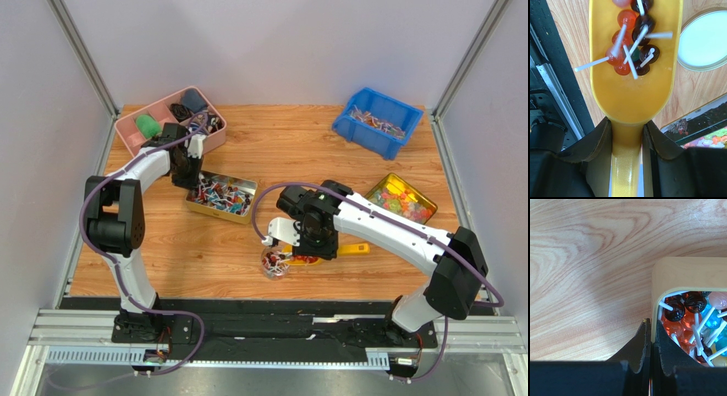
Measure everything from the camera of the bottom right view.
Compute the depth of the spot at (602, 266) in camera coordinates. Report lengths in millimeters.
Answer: approx. 160 mm
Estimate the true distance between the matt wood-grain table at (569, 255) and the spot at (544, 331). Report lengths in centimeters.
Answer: approx. 7.3 cm
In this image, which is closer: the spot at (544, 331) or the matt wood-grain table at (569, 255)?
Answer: the matt wood-grain table at (569, 255)
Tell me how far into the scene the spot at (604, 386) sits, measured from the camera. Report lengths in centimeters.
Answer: approx. 3.1 cm
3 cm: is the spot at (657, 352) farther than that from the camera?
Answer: yes
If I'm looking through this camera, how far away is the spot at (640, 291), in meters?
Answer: approx. 0.169 m
